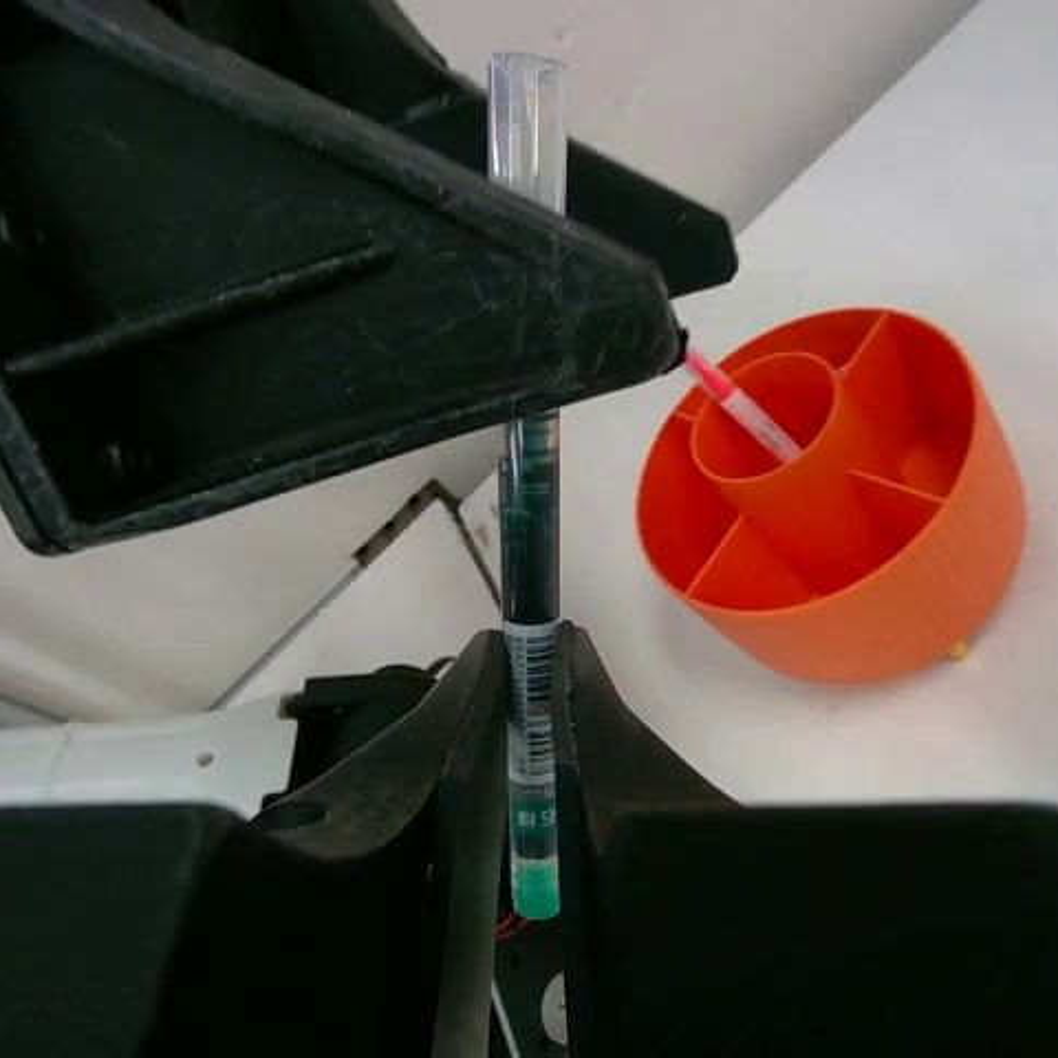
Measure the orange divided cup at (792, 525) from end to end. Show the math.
Physical size ~ 13.7 cm
Edges: (668, 588), (997, 423)
Apparent size = sqrt((997 - 668)**2 + (588 - 423)**2) = 368 px
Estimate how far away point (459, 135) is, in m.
0.185
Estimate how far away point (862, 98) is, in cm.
62.1
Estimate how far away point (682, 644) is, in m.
0.456
